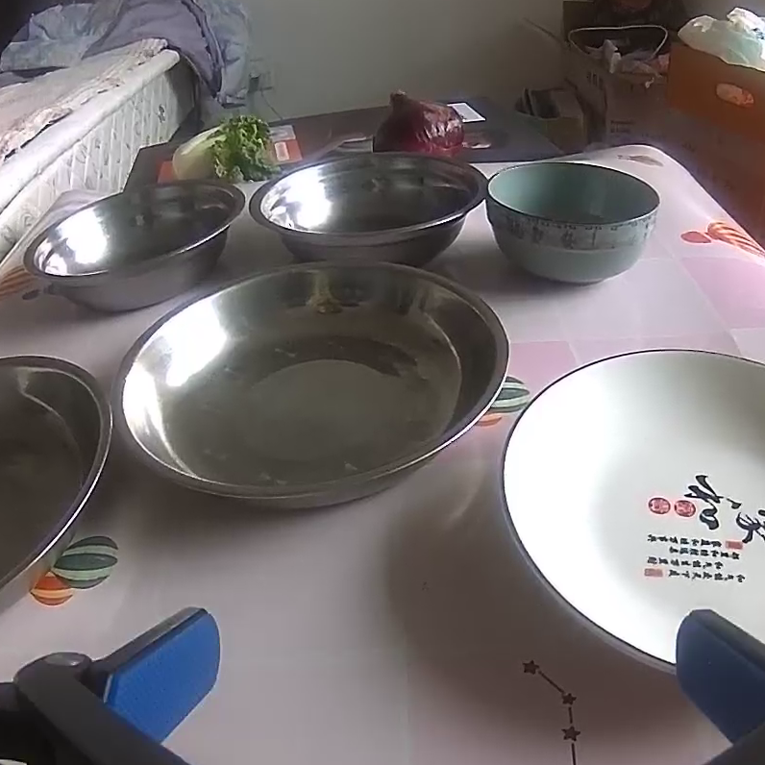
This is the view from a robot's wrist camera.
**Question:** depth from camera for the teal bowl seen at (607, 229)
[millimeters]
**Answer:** around 400 millimeters

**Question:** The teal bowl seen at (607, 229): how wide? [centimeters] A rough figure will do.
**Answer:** around 10 centimeters

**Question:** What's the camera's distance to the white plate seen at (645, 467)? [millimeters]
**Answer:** around 315 millimeters

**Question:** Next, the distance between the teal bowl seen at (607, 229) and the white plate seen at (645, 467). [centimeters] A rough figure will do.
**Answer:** around 16 centimeters

